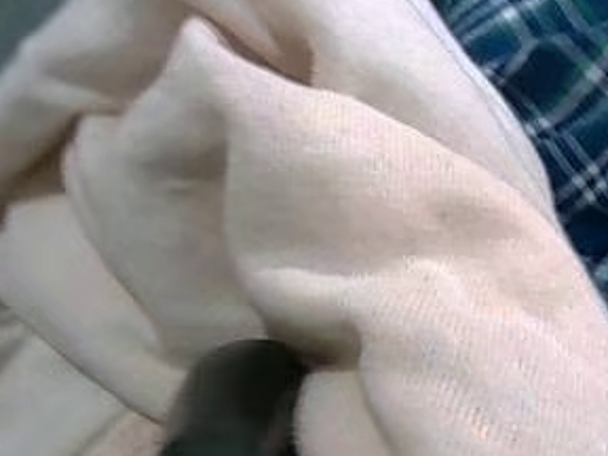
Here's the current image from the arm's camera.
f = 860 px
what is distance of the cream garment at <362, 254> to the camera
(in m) ~0.079 m
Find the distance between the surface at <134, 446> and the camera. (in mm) ~108 mm
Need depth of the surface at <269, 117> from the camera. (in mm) ~86 mm
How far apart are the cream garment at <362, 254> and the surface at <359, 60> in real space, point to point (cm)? ~2.4 cm
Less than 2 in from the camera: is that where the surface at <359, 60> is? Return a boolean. false
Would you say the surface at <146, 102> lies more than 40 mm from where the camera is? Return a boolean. true
